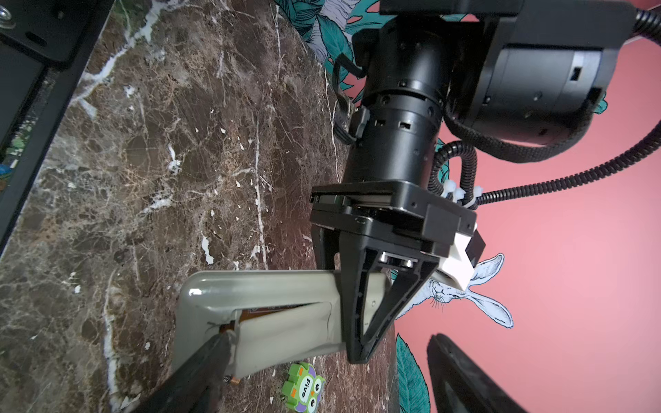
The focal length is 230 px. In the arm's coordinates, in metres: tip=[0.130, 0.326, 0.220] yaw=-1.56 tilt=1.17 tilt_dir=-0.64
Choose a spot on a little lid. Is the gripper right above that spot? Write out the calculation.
Little lid: pixel (286, 325)
Where the gripper would land: (262, 340)
Error right in the image ≈ 0.010 m
Error up in the image ≈ 0.006 m
Image right, in the arm's axes = (cos(yaw), sin(yaw)) = (cos(-1.56), sin(-1.56)) = (0.011, -1.000)
Image up, in the arm's axes = (-sin(yaw), cos(yaw)) = (1.000, 0.011)
Move = error right × image right + error up × image up = 0.010 × (0.011, -1.000) + 0.006 × (1.000, 0.011) = (0.006, -0.010) m
Goal = tip + move = (0.130, 0.326) + (0.006, -0.010) = (0.136, 0.316) m
Length of the move = √(0.006² + (-0.010)²) = 0.012 m
Lined up (within 0.02 m)? 0.012 < 0.02, so yes
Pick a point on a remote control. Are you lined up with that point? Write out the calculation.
Remote control: pixel (258, 289)
Where the gripper would land: (262, 340)
Error right in the image ≈ -0.006 m
Error up in the image ≈ 0.022 m
Image right, in the arm's axes = (cos(yaw), sin(yaw)) = (cos(-1.56), sin(-1.56)) = (0.011, -1.000)
Image up, in the arm's axes = (-sin(yaw), cos(yaw)) = (1.000, 0.011)
Move = error right × image right + error up × image up = -0.006 × (0.011, -1.000) + 0.022 × (1.000, 0.011) = (0.022, 0.006) m
Goal = tip + move = (0.130, 0.326) + (0.022, 0.006) = (0.152, 0.332) m
Length of the move = √(0.022² + 0.006²) = 0.023 m
Lined up (within 0.02 m)? 0.023 ≥ 0.02, so no
